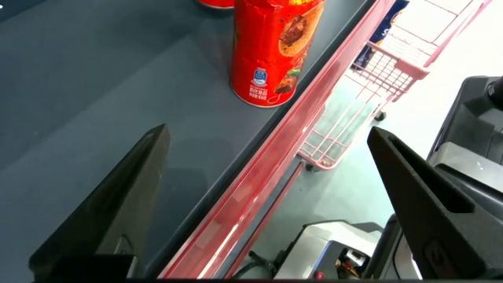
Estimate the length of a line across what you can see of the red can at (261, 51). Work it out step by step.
Actual size ≈ 5.9 cm
Endpoints: (234, 50), (307, 54)
Size in pixels = √((307 - 234)² + (54 - 50)²) = 73 px
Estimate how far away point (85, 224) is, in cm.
7.3
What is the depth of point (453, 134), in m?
0.441
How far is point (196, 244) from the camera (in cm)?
18.5
